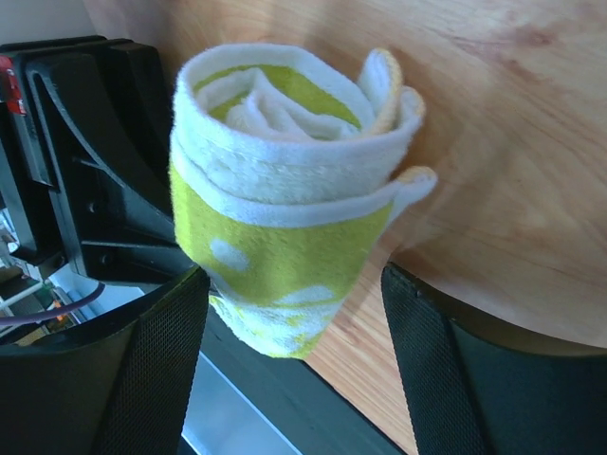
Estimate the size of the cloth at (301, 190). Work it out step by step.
Actual size ≈ 11.6 cm
Edge pixels: (294, 356), (308, 52)
Apparent size = √((308 − 294)² + (356 − 52)²) = 304 px
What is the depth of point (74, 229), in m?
0.158
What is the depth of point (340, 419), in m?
0.237
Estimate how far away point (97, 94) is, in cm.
14.0
